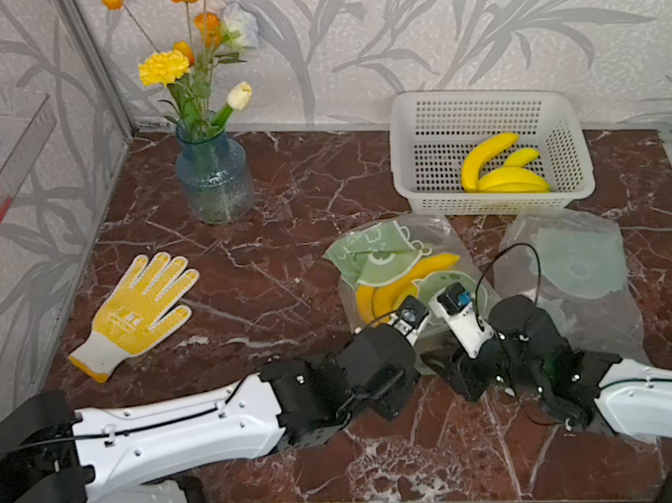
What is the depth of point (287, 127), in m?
1.282
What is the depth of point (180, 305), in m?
0.973
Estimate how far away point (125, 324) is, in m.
0.943
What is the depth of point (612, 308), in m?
0.968
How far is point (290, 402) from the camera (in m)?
0.568
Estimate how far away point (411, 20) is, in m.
1.086
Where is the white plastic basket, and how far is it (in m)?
(435, 131), 1.200 m
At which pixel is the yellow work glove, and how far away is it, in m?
(142, 310), 0.959 m
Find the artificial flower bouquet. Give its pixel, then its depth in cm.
(198, 105), 97.4 cm
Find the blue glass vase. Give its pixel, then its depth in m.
(216, 178), 1.003 m
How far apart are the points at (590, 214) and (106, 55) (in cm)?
94.1
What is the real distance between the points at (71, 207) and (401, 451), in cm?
72.2
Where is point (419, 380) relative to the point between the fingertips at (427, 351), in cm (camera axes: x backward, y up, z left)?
13.5, 0.4, 2.1
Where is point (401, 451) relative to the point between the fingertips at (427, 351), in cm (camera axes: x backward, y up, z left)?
2.4, -13.5, 3.9
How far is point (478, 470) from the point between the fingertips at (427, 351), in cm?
17.4
